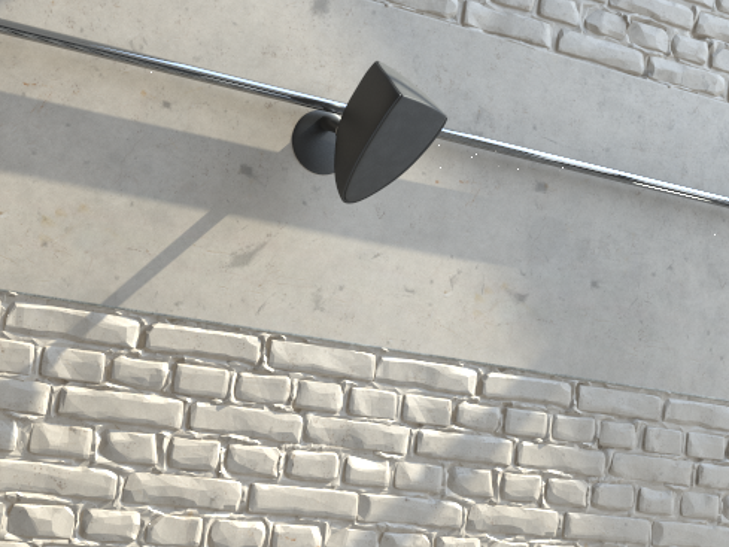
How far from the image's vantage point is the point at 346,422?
2.93m

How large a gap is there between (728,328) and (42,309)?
175 centimetres

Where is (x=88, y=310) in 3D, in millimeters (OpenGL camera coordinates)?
(-554, -75, -2709)

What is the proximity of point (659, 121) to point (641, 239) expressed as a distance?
0.31 m

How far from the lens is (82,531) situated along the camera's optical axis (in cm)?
268

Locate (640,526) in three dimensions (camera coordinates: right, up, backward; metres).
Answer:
(0.68, -0.63, -3.25)

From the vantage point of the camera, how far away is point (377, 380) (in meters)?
2.97

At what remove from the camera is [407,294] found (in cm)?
300

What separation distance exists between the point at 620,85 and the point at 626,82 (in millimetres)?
22

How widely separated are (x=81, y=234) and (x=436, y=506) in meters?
1.00

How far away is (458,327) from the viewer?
120 inches

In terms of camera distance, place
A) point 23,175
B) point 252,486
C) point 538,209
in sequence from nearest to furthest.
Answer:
point 23,175, point 252,486, point 538,209

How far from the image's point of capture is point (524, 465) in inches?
123

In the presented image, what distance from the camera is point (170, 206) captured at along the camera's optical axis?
9.12 ft

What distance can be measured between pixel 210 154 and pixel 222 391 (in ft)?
1.65

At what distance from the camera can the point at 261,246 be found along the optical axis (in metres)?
2.86

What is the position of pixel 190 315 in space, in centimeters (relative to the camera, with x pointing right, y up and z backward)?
(-36, -9, -279)

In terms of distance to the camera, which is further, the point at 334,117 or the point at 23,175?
the point at 334,117

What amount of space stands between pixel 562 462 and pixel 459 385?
1.12 feet

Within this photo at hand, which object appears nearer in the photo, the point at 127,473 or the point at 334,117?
the point at 127,473

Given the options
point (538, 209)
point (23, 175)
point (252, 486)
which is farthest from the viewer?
point (538, 209)

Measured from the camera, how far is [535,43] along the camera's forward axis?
3.19 metres
